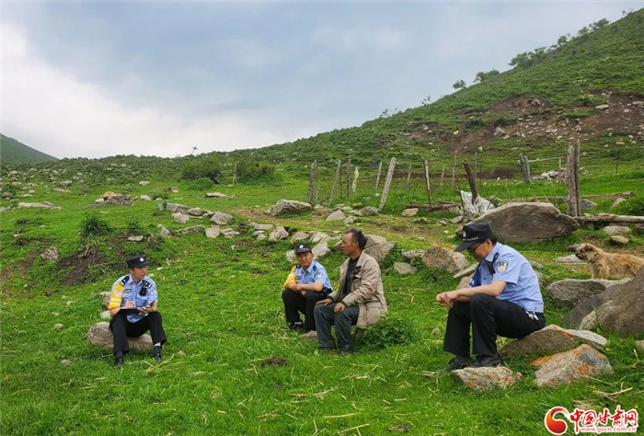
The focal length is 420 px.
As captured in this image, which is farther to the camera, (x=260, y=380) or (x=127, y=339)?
(x=127, y=339)

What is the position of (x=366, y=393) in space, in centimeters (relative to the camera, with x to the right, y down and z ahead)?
(50, 197, 475)

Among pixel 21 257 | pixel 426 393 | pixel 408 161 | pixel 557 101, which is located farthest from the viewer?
pixel 557 101

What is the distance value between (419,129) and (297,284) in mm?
47828

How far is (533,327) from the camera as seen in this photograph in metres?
4.78

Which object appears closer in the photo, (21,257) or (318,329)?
(318,329)

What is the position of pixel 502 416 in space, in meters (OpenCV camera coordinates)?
(1.58, 1.73, 3.69)

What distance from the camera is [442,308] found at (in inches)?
323

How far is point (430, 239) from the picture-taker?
43.7 feet

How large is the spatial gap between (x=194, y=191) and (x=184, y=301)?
1889 cm

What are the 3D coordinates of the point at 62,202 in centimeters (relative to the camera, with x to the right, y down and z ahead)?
(-1512, -88, 2458)

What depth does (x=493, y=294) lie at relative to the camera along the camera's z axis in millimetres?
4742

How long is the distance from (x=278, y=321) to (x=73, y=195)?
81.2 feet

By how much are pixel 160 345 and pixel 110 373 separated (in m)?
0.88

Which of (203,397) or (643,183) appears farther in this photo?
(643,183)

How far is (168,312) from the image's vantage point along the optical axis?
8953 mm

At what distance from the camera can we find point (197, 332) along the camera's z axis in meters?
7.75

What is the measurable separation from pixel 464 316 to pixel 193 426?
3.20 m

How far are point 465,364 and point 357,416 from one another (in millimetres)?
1545

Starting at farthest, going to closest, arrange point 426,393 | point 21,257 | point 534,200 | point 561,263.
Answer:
point 534,200 > point 21,257 > point 561,263 > point 426,393

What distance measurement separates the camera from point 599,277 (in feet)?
27.7

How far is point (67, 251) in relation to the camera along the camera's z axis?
1326cm

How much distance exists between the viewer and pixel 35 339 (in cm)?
786
